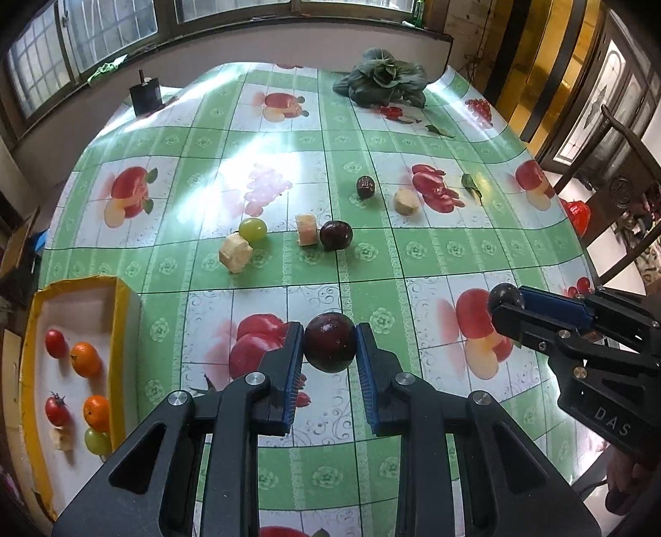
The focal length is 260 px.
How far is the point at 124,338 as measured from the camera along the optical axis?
16.4cm

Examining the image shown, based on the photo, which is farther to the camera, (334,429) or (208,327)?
(208,327)

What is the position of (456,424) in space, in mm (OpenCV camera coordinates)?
(39, 49, 62)

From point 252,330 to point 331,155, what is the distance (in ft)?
0.79

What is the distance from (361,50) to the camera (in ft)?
3.05

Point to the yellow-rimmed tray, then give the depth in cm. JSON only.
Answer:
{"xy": [119, 327], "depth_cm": 15.7}

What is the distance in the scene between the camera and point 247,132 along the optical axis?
33.2 centimetres

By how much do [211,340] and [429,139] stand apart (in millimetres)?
416

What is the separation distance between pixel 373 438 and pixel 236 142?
1.272ft

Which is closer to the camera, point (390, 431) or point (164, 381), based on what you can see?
point (390, 431)

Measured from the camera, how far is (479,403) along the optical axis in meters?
0.06

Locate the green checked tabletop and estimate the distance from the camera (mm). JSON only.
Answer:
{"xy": [373, 265], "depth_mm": 240}

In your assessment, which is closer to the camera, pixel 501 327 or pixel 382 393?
pixel 382 393

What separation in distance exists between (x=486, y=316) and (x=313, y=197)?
8.77 inches

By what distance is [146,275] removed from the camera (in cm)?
22.2

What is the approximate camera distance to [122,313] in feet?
0.55

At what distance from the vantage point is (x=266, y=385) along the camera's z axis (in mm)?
76

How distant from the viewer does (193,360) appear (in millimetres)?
187

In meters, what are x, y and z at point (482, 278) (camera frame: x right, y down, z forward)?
(0.163, 0.010, 0.240)
